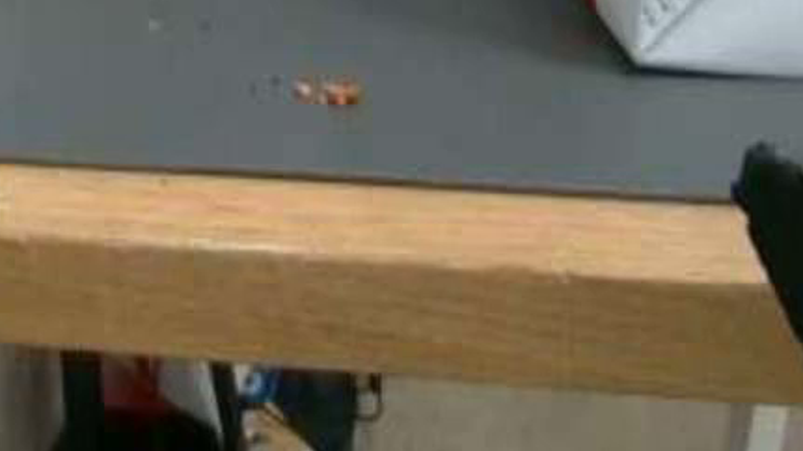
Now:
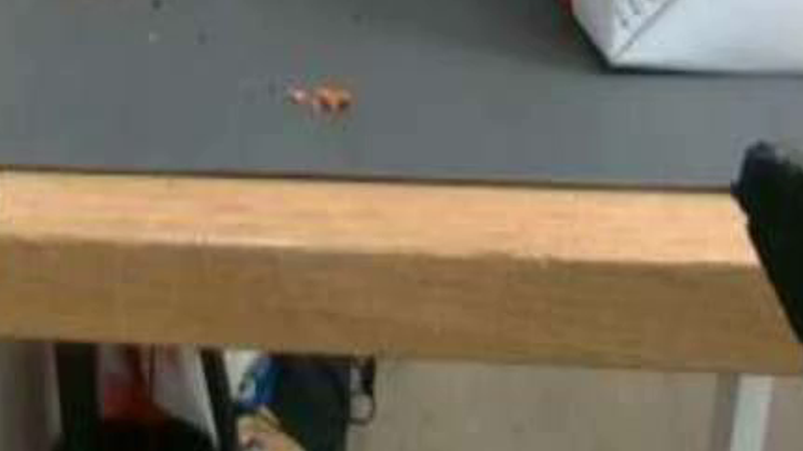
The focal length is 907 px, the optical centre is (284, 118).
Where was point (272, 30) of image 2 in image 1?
[279, 20]
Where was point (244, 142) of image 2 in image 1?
[245, 138]
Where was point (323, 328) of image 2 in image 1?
[325, 342]
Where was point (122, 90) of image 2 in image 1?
[118, 79]
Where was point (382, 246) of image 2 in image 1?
[390, 257]
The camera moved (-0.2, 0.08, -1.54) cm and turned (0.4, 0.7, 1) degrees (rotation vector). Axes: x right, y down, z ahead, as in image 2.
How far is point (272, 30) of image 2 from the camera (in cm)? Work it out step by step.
Same point in image 1: (279, 20)
Lens distortion: small, but non-square pixels can throw off triangulation
Depth ≈ 34.5 cm
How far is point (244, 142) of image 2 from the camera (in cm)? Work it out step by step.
Same point in image 1: (245, 138)
Lens distortion: small
Corrected for the turn = (245, 138) rotated by (-0.4, -0.7, -1) degrees = (234, 145)
Shift in x = 234 - 244 = -10 px
Pixels from centre = 234 - 284 = -50 px
Depth = (focal length * move right - pixels from centre * move ahead) / shift = (907 * (-0.2) - (-50) * (-1.54)) / (-10) = (-181.4 - 77) / (-10) = -258.4 / (-10) = 25.8 cm
